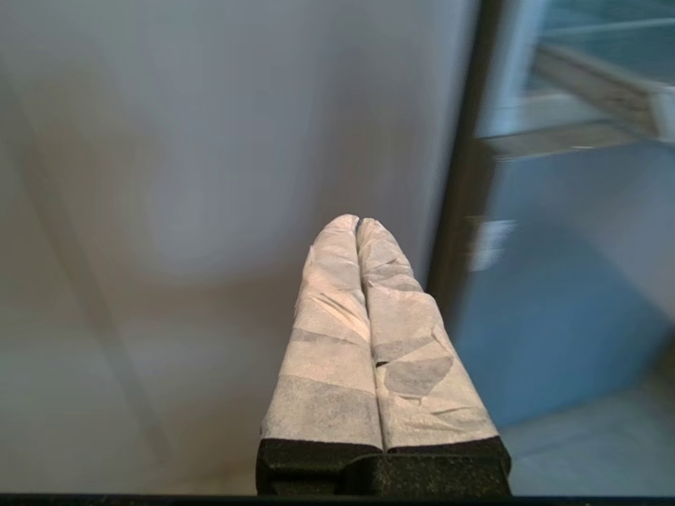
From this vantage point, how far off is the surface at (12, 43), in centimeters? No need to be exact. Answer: Maybe 42 cm.
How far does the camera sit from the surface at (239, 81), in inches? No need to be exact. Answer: The surface at (239, 81) sits about 20 in away.
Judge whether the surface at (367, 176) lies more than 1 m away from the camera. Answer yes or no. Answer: no
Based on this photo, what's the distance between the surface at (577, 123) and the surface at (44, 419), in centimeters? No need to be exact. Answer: Roughly 99 cm.
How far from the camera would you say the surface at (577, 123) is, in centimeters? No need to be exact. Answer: Estimated at 68 cm.
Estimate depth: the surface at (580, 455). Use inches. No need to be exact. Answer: Depth: 45 in.
